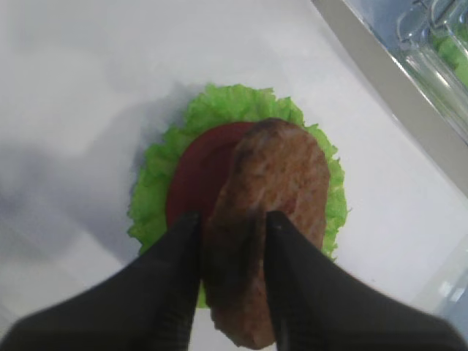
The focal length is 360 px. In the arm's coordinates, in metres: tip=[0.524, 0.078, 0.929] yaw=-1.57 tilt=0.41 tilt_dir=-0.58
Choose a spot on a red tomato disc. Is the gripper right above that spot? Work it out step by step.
Red tomato disc: pixel (198, 179)
Spot straight below the gripper: (235, 263)
Offset right in the image ≈ -0.005 m
Offset up in the image ≈ 0.024 m
Image right, in the arm's axes = (cos(yaw), sin(yaw)) = (cos(-1.57), sin(-1.57)) = (0.001, -1.000)
Image up, in the arm's axes = (-sin(yaw), cos(yaw)) = (1.000, 0.001)
Move = offset right × image right + offset up × image up = -0.005 × (0.001, -1.000) + 0.024 × (1.000, 0.001) = (0.024, 0.005) m
Goal = tip + move = (0.524, 0.078) + (0.024, 0.005) = (0.548, 0.083) m
Distance to move = √(0.024² + 0.005²) = 0.025 m
Lined up (within 0.02 m)? 0.025 ≥ 0.02, so no
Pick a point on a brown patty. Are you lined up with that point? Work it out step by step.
Brown patty: pixel (278, 183)
Spot straight below the gripper: (235, 263)
Offset right in the image ≈ 0.016 m
Offset up in the image ≈ 0.026 m
Image right, in the arm's axes = (cos(yaw), sin(yaw)) = (cos(-1.57), sin(-1.57)) = (0.001, -1.000)
Image up, in the arm's axes = (-sin(yaw), cos(yaw)) = (1.000, 0.001)
Move = offset right × image right + offset up × image up = 0.016 × (0.001, -1.000) + 0.026 × (1.000, 0.001) = (0.026, -0.016) m
Goal = tip + move = (0.524, 0.078) + (0.026, -0.016) = (0.550, 0.062) m
Distance to move = √(0.026² + (-0.016)²) = 0.031 m
Lined up (within 0.02 m)? 0.031 ≥ 0.02, so no
